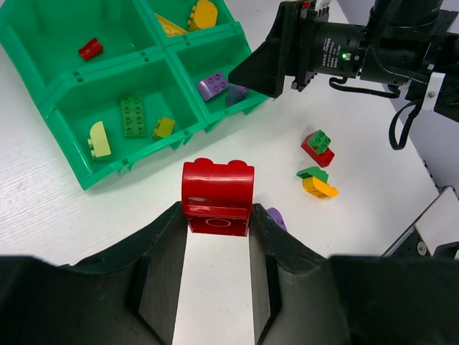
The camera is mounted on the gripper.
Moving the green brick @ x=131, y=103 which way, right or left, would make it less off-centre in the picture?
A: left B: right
B
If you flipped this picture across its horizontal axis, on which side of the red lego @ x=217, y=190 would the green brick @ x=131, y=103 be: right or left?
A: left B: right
A
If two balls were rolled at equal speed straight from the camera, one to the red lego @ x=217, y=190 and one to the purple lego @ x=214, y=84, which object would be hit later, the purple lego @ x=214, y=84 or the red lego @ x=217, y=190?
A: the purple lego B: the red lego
A
